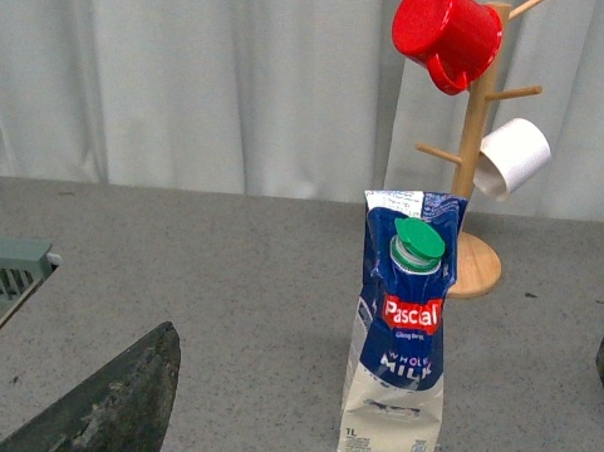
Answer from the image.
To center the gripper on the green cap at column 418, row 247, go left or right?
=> right
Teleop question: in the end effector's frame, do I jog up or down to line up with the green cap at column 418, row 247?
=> down
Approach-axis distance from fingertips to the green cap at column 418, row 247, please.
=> 6.7 in
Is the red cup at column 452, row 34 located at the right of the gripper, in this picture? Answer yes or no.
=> yes
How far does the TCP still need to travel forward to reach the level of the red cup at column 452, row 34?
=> 14.2 in
